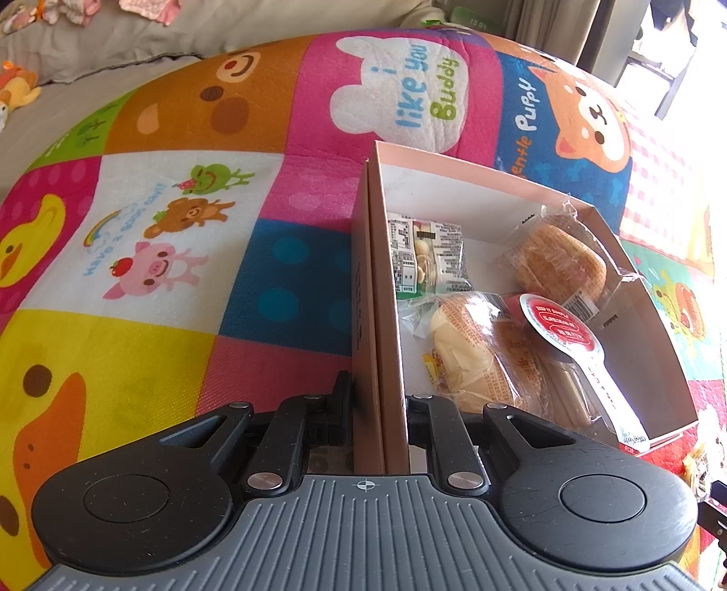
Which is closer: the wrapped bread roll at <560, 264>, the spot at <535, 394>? The spot at <535, 394> is in front.
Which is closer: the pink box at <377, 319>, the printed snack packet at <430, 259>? The pink box is in front.
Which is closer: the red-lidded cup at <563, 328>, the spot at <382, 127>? The red-lidded cup at <563, 328> is in front.
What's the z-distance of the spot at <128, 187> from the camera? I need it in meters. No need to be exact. The spot at <128, 187> sits about 0.25 meters away.
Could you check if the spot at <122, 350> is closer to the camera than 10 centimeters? no
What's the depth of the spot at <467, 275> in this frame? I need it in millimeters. 224 millimeters, roughly.
